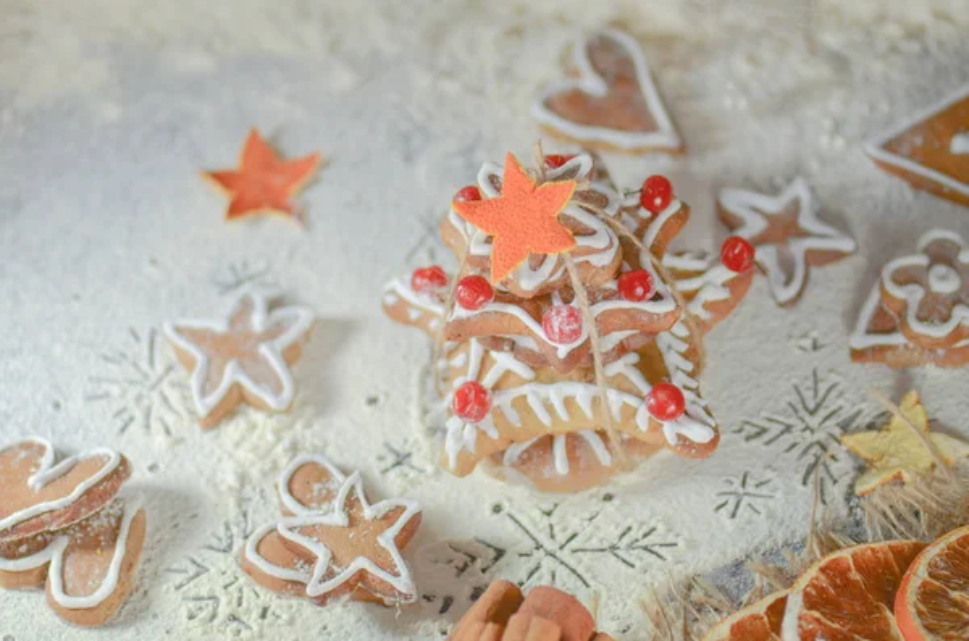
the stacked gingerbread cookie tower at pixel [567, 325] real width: 13.0 cm.
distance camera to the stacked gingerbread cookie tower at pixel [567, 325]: 65.2 cm.
